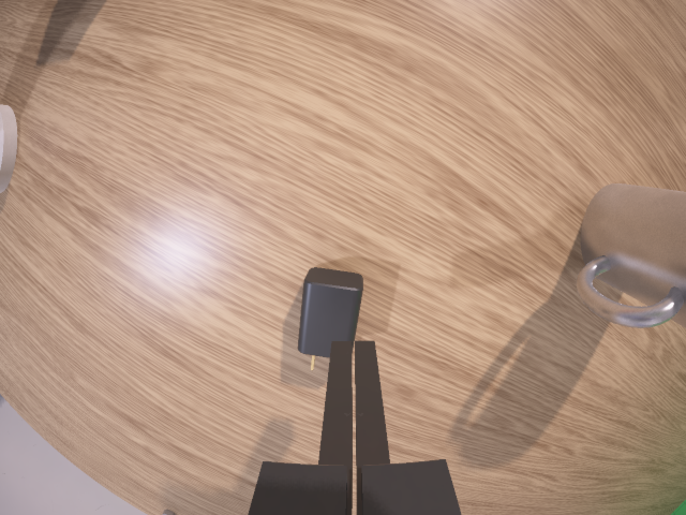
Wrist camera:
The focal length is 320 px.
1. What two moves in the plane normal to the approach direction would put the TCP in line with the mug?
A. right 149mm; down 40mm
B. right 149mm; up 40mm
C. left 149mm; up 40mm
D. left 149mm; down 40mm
B
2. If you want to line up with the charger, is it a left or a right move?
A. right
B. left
B
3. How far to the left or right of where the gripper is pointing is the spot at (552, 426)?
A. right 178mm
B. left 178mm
A
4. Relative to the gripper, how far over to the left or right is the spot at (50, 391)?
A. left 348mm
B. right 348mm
A
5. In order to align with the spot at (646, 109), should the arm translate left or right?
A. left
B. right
B
